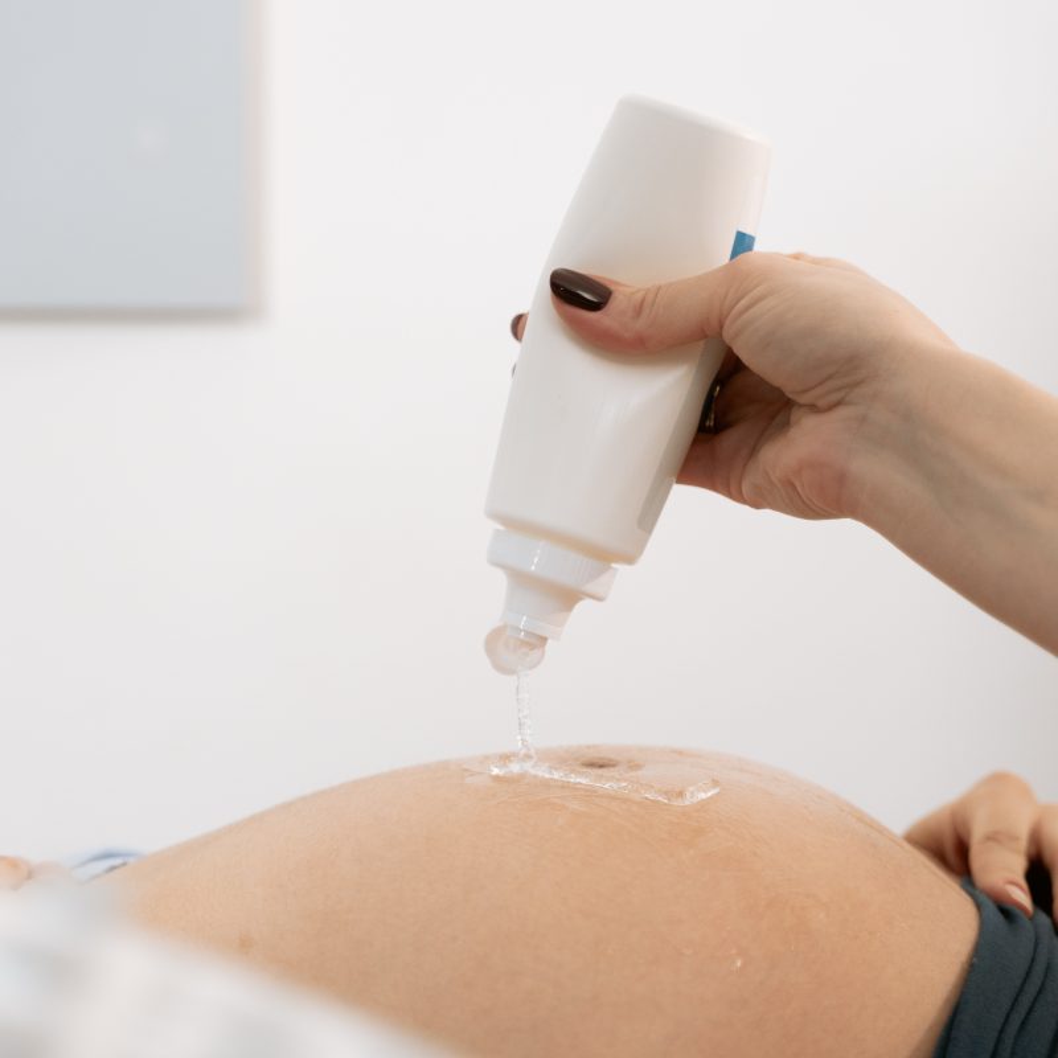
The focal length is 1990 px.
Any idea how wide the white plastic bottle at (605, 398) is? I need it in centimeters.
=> 5.9 cm
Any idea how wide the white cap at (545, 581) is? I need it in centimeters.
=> 3.8 cm
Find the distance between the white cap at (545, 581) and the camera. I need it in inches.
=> Roughly 24.2 in.
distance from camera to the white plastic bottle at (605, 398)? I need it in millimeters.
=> Roughly 619 mm from the viewpoint.
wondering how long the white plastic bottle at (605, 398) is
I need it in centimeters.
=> Best guess, 18.0 cm.
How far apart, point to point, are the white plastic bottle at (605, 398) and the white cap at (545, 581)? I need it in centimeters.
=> I'd say 6.0 cm.
